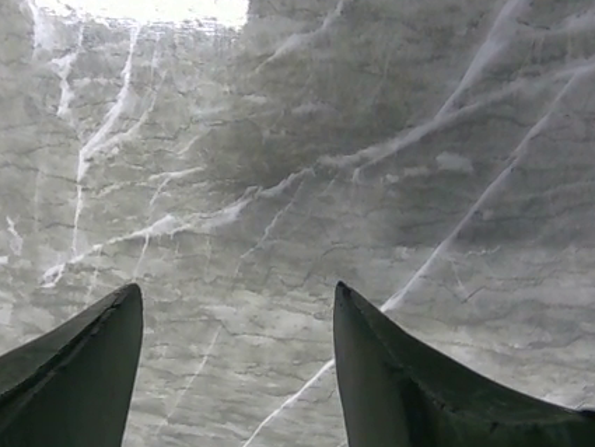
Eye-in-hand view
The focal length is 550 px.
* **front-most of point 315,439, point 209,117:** Point 209,117
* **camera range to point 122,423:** 12.2 cm
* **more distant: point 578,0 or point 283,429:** Point 283,429
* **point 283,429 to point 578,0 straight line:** 20.5 cm
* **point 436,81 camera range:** 12.8 cm
